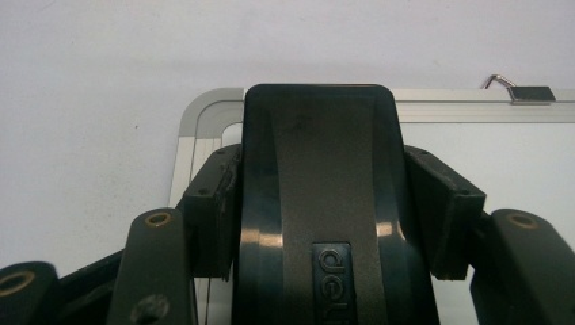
Which sits further from the lens, the metal hanging clip at x=525, y=91 or the spot at pixel x=42, y=18?
=> the spot at pixel x=42, y=18
Give the depth of the spot at pixel x=140, y=161 relative to the camera.
=> about 5.0 inches
How much further from the camera does the spot at pixel x=91, y=222 appear to be than the spot at pixel x=373, y=155?
=> about 1.2 inches
I want to know how far the spot at pixel x=560, y=176 is from the spot at pixel x=373, y=155.
=> about 3.7 inches
Estimate the distance from the camera to the spot at pixel x=560, y=176.
=> about 4.7 inches
